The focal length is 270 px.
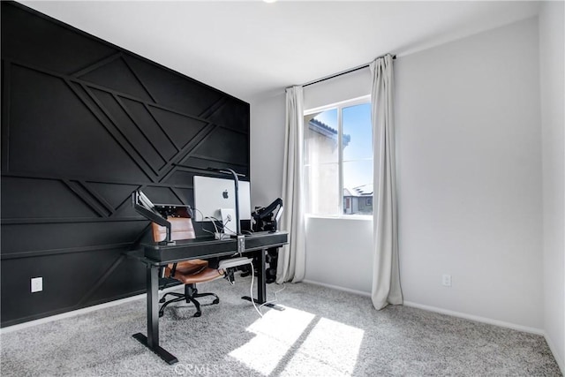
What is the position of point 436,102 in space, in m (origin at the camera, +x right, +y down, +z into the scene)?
(1.55, -0.86, 2.74)

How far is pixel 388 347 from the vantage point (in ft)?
6.61

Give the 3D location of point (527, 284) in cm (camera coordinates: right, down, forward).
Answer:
(204, 80, 227)

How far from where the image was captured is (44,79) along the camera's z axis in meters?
2.41

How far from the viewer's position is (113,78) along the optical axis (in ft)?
9.41

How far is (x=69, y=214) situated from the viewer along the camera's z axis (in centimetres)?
252

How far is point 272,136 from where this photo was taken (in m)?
4.20

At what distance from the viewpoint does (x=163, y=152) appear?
3312mm

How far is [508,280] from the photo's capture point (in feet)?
7.66

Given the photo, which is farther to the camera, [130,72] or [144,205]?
[130,72]

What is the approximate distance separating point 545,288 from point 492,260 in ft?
1.22

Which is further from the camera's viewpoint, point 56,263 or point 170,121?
point 170,121

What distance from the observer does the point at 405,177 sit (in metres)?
2.91

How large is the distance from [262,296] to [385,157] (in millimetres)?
1980

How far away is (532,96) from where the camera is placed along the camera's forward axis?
2279 mm

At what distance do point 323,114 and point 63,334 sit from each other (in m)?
3.56

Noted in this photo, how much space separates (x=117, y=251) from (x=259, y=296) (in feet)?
5.12

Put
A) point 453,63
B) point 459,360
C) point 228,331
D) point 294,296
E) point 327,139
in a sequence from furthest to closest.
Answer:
point 327,139 → point 294,296 → point 453,63 → point 228,331 → point 459,360

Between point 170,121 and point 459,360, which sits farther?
point 170,121

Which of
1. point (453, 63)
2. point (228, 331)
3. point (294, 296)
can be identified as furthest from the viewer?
point (294, 296)

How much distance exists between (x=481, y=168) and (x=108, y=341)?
3459 millimetres

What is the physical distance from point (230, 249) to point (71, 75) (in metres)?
2.23

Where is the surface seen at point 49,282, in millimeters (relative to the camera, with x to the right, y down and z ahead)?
(-2047, 831, 2391)
